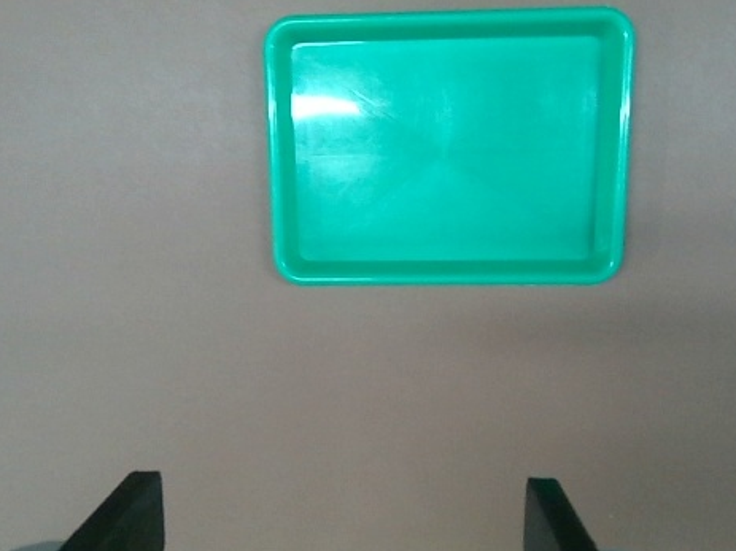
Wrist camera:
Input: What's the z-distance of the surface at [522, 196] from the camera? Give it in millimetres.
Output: roughly 605 millimetres
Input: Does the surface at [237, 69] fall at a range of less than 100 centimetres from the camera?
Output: yes
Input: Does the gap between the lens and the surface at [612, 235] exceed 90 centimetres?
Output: no
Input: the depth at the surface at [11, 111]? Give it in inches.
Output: roughly 25 inches
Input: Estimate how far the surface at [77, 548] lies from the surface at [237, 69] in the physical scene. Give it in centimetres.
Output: roughly 55 centimetres
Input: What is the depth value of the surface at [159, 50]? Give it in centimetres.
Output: roughly 61 centimetres
